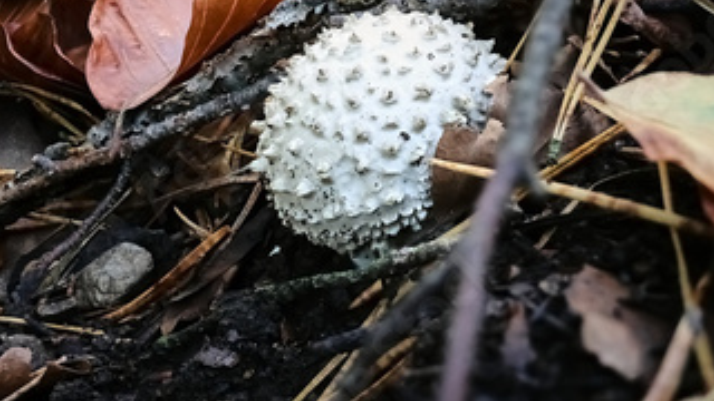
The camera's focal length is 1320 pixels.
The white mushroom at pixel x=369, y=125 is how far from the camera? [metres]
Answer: 0.287 metres.
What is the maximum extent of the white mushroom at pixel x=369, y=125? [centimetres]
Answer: 5.8 centimetres.
